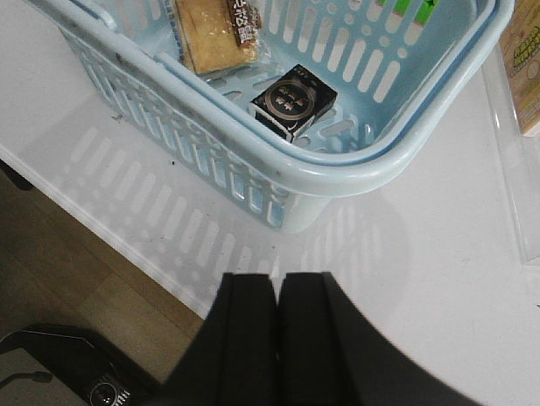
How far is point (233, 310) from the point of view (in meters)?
0.098

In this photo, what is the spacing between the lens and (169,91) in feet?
0.722

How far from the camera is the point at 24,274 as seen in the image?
3.831 ft

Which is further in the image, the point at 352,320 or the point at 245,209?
the point at 245,209

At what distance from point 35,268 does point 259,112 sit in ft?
3.354

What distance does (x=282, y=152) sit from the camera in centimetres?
21.2

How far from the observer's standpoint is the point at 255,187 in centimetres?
31.4

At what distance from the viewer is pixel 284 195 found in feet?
0.965

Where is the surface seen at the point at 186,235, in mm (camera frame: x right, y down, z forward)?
(-74, 29, 386)

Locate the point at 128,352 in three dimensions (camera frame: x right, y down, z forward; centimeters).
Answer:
(-36.0, 37.7, 111.4)

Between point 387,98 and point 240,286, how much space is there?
351mm

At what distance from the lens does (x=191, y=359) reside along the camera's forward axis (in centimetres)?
8.2

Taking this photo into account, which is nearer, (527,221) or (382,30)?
(382,30)

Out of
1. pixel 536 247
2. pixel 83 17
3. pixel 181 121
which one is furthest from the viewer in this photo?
pixel 536 247

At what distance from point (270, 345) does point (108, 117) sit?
39.3 centimetres

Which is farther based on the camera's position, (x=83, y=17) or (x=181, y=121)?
(x=181, y=121)

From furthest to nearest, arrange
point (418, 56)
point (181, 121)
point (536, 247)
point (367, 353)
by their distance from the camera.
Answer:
1. point (536, 247)
2. point (418, 56)
3. point (181, 121)
4. point (367, 353)

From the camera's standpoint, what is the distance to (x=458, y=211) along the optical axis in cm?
42.2

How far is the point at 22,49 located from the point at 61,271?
86.3 centimetres

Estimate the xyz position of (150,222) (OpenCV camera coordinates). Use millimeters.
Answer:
(-107, 17, 387)

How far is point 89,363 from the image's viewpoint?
1047 millimetres

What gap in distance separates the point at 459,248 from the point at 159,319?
0.920 metres

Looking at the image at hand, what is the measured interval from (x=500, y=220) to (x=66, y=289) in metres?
1.084
